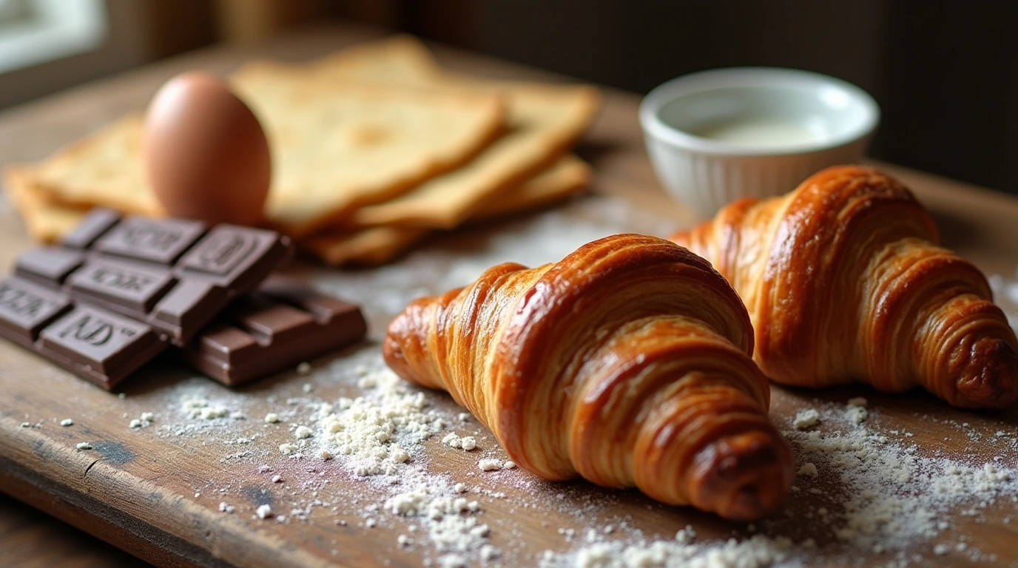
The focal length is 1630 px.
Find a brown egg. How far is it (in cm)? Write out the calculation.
Position in the image: (205, 151)
Opposite edges: (172, 80), (241, 224)
Size in pixels = sqrt((241 - 172)^2 + (224 - 80)^2) = 160 px
Physical size ≈ 5.6 cm
Distance from the camera = focal length * physical size / size in pixels = 1630 * 5.6 / 160 = 57.0 cm
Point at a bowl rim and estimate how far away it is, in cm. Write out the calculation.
Position in the image: (752, 81)
Opposite edges: (639, 108), (880, 110)
Size in pixels = sqrt((880 - 639)^2 + (110 - 108)^2) = 241 px
Physical size ≈ 9.0 cm
Distance from the camera = focal length * physical size / size in pixels = 1630 * 9.0 / 241 = 60.9 cm
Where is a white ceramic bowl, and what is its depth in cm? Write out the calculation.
Position in the image: (752, 132)
Opposite edges: (647, 146), (877, 114)
Size in pixels = sqrt((877 - 647)^2 + (146 - 114)^2) = 232 px
Physical size ≈ 8.6 cm
Distance from the camera = focal length * physical size / size in pixels = 1630 * 8.6 / 232 = 60.4 cm
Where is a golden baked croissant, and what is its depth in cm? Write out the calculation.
Position in the image: (609, 373)
Opposite edges: (410, 305), (789, 449)
Size in pixels = sqrt((789 - 410)^2 + (449 - 305)^2) = 405 px
Physical size ≈ 10.9 cm
Distance from the camera = focal length * physical size / size in pixels = 1630 * 10.9 / 405 = 43.9 cm
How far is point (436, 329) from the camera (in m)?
0.47
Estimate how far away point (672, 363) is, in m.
0.43
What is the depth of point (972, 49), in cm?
77.8
